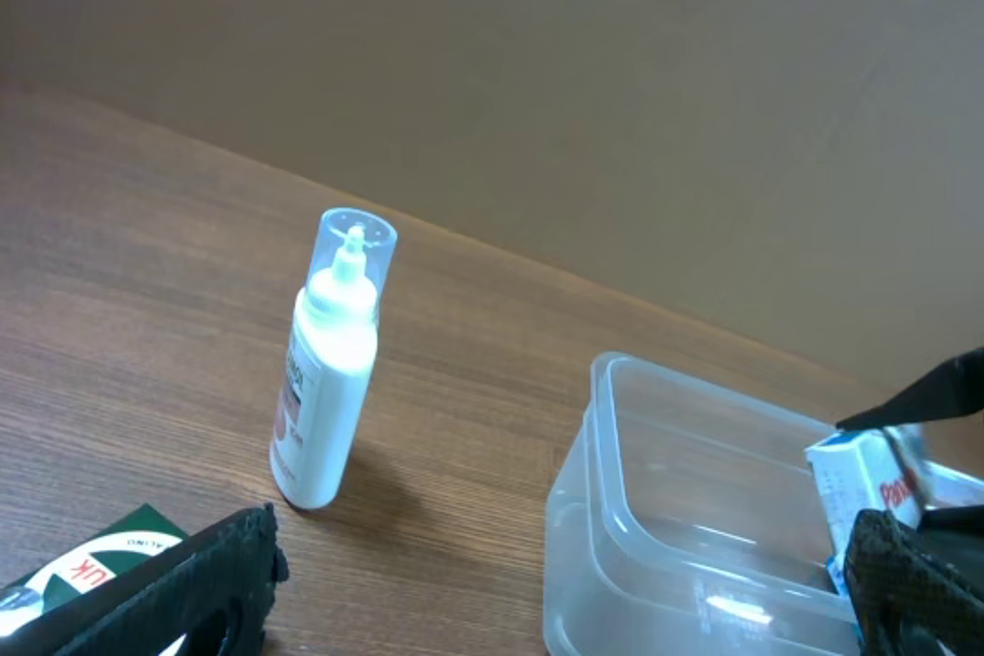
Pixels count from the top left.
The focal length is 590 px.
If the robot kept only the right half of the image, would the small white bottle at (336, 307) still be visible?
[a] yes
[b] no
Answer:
b
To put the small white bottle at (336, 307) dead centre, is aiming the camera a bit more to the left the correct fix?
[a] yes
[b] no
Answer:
a
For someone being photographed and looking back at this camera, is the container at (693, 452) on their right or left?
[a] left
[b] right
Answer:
a
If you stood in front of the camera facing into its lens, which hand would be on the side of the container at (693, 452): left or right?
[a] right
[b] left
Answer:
b
